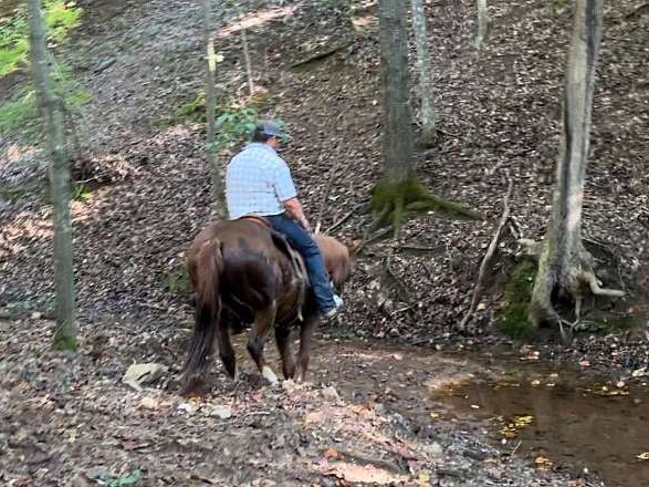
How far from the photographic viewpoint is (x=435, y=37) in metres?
18.4

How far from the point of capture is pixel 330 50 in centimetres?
1925

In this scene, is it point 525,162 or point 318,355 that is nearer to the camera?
point 318,355

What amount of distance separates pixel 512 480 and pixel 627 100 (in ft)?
31.6

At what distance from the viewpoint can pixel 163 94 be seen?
20466 millimetres

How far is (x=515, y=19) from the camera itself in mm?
17722

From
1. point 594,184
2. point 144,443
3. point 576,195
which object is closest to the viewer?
point 144,443

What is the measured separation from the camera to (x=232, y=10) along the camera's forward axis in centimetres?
2326

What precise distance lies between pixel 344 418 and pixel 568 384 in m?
3.60

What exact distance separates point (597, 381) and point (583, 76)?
3912 mm

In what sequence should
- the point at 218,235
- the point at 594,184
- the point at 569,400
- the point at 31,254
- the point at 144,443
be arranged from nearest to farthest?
the point at 144,443
the point at 218,235
the point at 569,400
the point at 594,184
the point at 31,254

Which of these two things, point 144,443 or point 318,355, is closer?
point 144,443

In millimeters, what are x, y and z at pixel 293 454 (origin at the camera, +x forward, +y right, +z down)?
(5742, -225, 1529)

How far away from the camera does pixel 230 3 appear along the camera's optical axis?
23451 mm

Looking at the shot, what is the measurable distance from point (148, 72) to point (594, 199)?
45.1 ft

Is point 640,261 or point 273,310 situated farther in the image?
point 640,261

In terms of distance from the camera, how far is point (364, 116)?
1644cm

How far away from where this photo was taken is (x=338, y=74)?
1836 cm

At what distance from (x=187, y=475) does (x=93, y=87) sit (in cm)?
1888

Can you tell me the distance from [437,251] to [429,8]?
9649 millimetres

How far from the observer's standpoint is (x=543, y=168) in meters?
13.1

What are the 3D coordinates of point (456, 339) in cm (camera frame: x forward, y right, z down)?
(1105, 184, 134)

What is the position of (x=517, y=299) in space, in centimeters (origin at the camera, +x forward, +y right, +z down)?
(1103, 270, 78)
